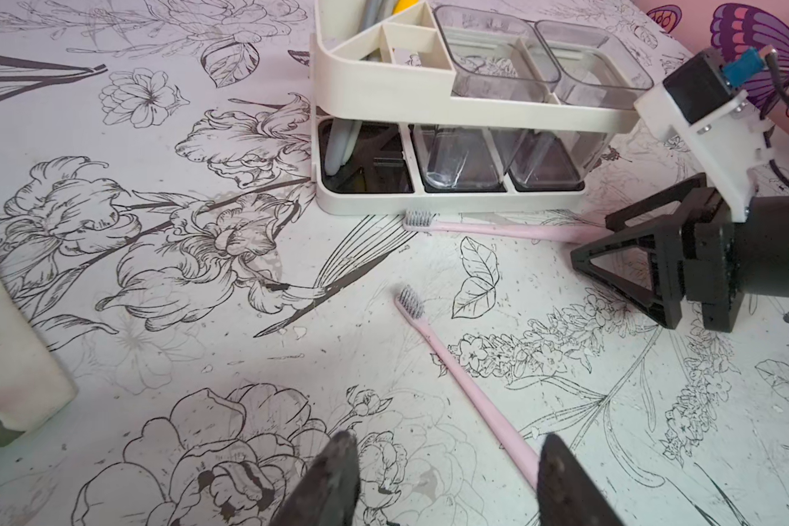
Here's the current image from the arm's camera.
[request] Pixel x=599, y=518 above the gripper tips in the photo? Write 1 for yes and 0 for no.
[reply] 0
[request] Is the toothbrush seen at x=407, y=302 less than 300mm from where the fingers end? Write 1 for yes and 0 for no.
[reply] 1
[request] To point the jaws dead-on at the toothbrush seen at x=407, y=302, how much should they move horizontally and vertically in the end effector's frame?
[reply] left 26mm, down 57mm
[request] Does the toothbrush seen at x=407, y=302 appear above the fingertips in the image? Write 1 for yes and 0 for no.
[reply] 1
